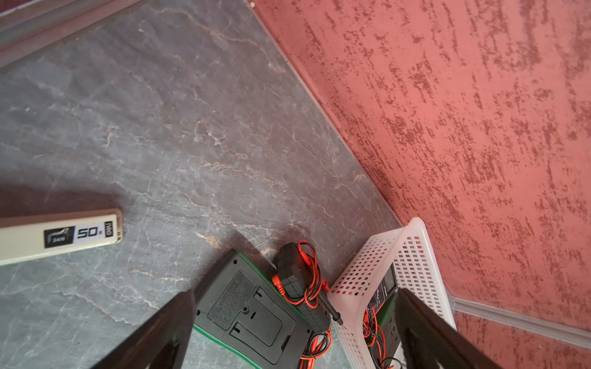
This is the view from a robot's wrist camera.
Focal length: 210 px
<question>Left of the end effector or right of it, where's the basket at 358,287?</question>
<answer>right</answer>
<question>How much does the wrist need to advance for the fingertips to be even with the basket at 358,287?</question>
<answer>16.0 cm</answer>
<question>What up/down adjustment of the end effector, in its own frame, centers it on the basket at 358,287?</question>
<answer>down: 19.8 cm</answer>
